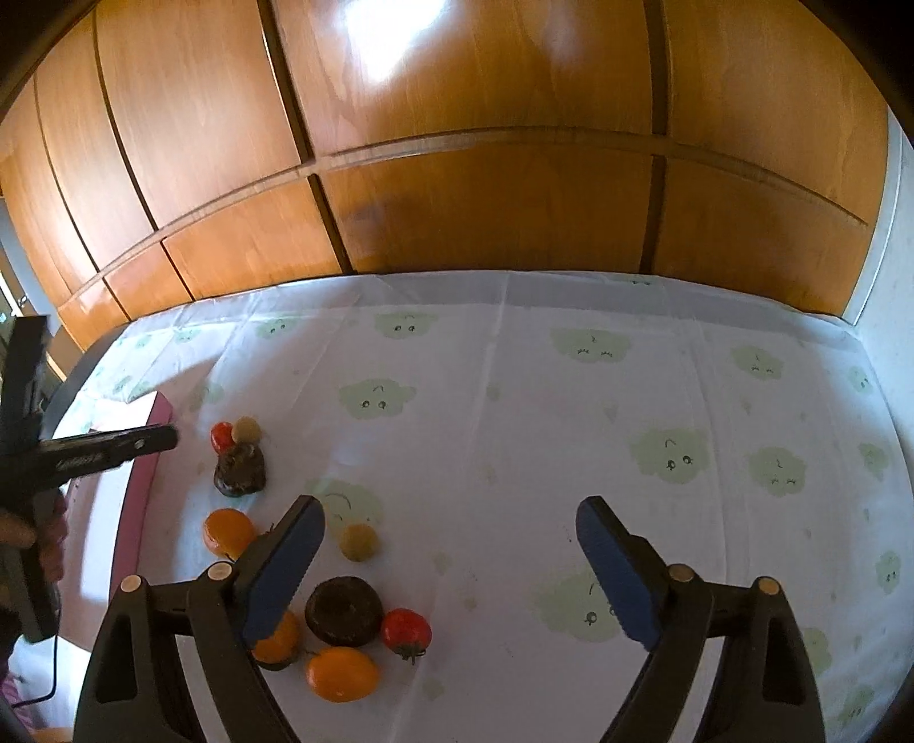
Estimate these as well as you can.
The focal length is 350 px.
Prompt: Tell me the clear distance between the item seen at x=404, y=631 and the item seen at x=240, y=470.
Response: 138 millimeters

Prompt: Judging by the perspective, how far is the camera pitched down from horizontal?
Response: 46 deg

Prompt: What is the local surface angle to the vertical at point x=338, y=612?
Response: 81 deg

